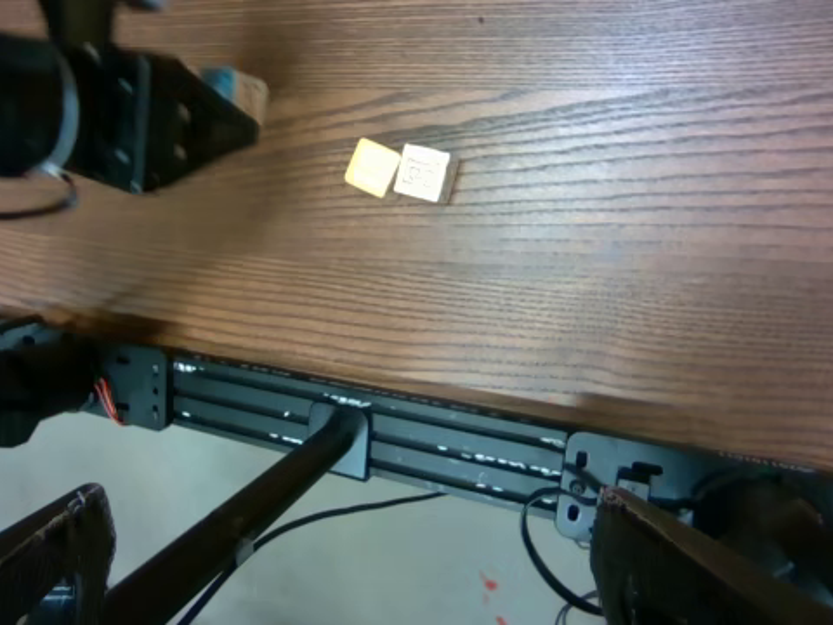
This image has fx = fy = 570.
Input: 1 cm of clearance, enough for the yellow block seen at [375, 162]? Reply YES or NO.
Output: NO.
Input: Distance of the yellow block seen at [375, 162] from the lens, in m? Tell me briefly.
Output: Measured from the camera, the yellow block seen at [375, 162] is 0.358 m away.
